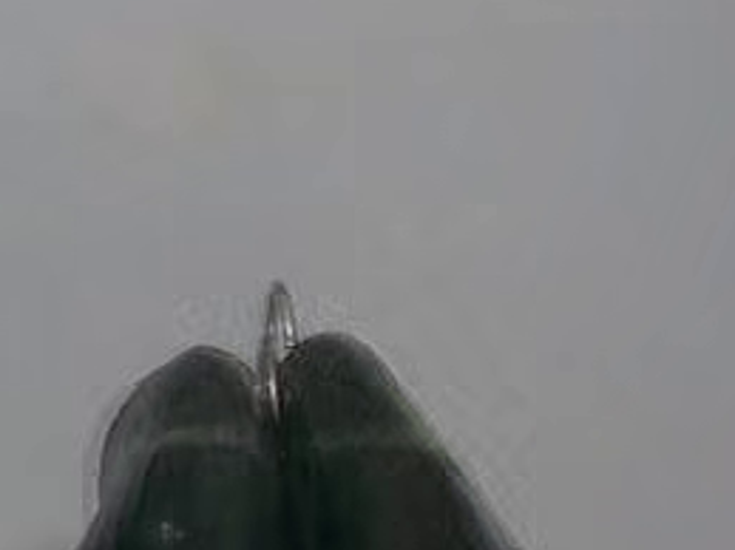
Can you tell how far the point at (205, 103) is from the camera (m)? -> 0.343
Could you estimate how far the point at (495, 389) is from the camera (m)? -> 0.220
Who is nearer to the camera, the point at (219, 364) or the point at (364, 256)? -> point at (219, 364)
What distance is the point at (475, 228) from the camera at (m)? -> 0.270
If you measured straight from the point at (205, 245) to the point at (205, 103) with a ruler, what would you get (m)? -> 0.084
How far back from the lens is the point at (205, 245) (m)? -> 0.273
